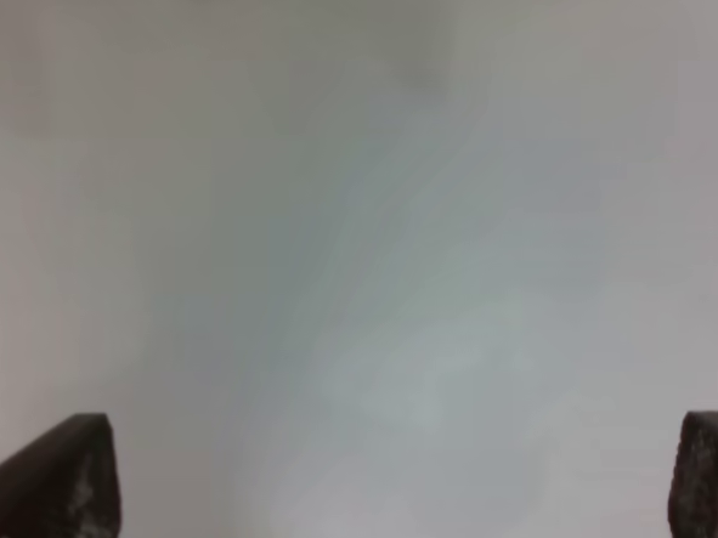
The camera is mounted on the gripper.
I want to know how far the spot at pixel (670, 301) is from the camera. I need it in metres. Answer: Approximately 0.217 metres.
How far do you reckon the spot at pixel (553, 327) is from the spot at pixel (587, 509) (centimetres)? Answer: Approximately 6.6 centimetres.
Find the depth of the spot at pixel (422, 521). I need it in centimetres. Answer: Approximately 23.6 centimetres.
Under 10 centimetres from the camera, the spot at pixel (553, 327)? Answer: No.
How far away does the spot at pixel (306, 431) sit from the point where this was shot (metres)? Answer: Approximately 0.223 metres.
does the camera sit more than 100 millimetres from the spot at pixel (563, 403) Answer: Yes.
